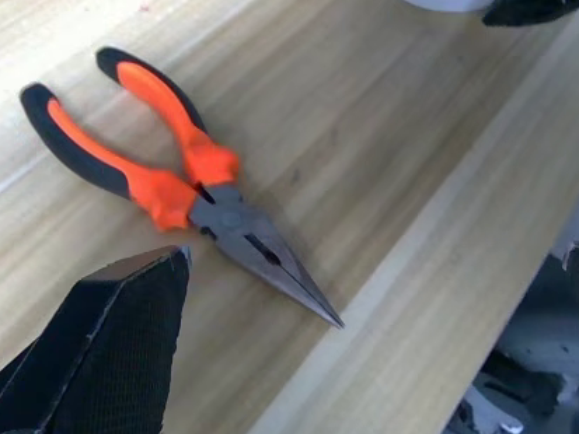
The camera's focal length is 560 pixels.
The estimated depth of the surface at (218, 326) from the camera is 21.9 cm.
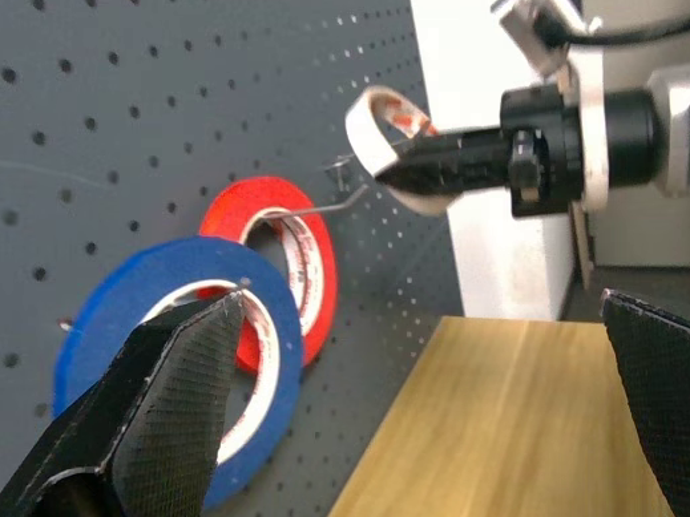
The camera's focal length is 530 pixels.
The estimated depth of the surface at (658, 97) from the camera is 25.3 cm.
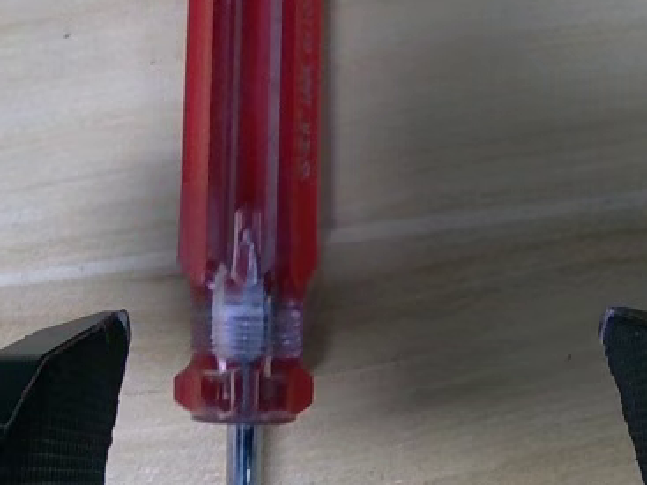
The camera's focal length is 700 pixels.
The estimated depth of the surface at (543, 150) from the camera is 14.0 cm.
